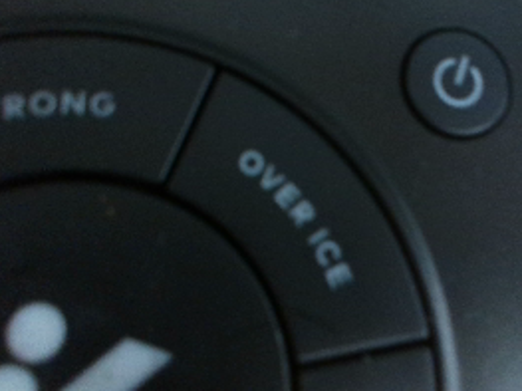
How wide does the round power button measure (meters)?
0.012 meters.
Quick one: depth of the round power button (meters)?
0.065 meters.
